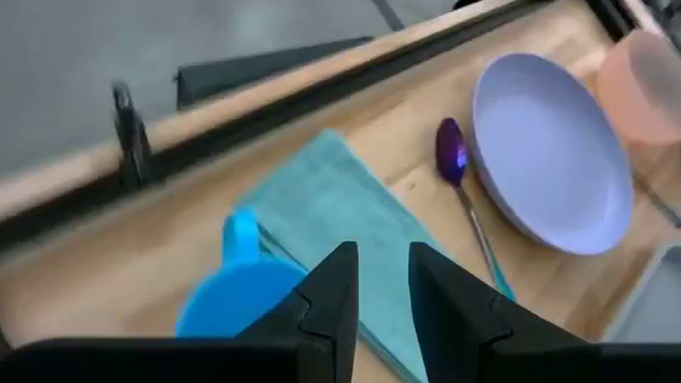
What is the distance between the camera and the spot at x=84, y=292 (inches)?
10.1
Which is farther from the spot the photo was taken from, the spot at x=9, y=108 or the spot at x=468, y=148?
spot at x=9, y=108
Is the spot at x=115, y=232 less than 5 inches out from the lens? Reply YES or NO.
NO
What's the range from the camera to the spot at x=238, y=10 (inches)?
54.9
What is the Euclidean distance between the spot at x=115, y=232 and the spot at x=84, y=292 (inches)?
1.7
Please tell me the depth of the spot at x=43, y=34 as seen from the camera. Report lengths in inches.
44.0
How far into the scene is the spot at x=245, y=67, counting from the camera (inches)?
29.7
